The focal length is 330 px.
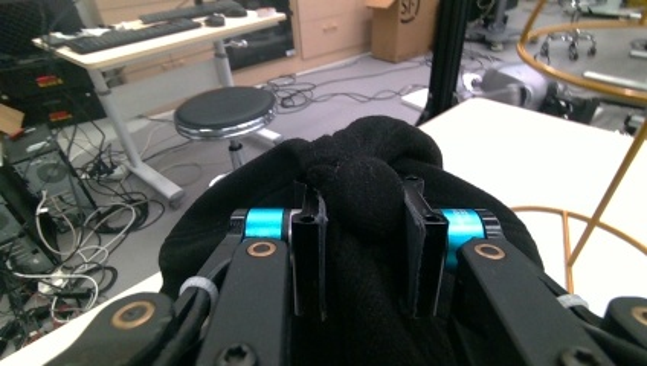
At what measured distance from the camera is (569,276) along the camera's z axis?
0.274m

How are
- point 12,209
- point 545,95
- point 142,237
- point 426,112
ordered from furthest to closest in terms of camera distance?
point 545,95 > point 426,112 > point 142,237 > point 12,209

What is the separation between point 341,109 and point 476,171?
1.757m

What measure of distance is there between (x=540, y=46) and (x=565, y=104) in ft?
5.800

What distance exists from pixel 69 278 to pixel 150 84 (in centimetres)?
87.1

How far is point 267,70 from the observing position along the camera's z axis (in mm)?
2552

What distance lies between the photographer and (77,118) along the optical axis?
2.119 m

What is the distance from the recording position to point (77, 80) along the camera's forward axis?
2.037 metres

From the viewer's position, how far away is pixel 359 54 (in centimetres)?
299.9

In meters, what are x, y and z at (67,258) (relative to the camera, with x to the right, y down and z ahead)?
(-0.905, 0.267, 1.162)

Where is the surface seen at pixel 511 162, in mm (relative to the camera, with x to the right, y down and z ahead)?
(237, -26, 416)

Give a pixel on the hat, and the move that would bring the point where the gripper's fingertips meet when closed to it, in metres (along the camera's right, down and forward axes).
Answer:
(359,176), offset (0.000, -0.009, -0.021)

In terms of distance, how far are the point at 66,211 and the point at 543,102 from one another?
2.258m

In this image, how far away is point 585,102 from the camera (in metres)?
1.528

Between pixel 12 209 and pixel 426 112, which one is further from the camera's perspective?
pixel 426 112

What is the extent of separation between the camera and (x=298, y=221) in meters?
0.080

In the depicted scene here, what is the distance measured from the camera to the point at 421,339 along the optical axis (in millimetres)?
81

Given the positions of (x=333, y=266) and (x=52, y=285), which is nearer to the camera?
(x=333, y=266)
